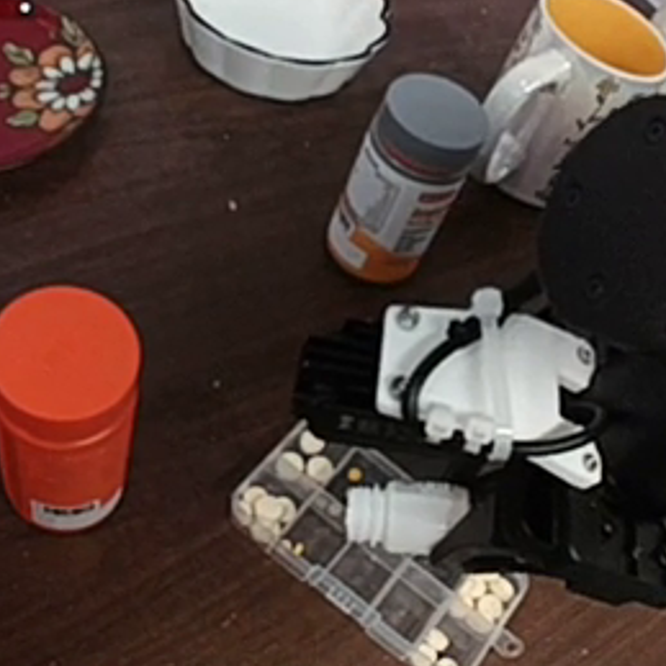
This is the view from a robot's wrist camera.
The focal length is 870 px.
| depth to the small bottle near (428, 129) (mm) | 387 |
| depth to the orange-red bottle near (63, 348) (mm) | 272 |
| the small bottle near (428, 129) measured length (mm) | 113 |
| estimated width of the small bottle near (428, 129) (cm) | 4.9 |
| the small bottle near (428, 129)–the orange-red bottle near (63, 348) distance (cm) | 19.7 |
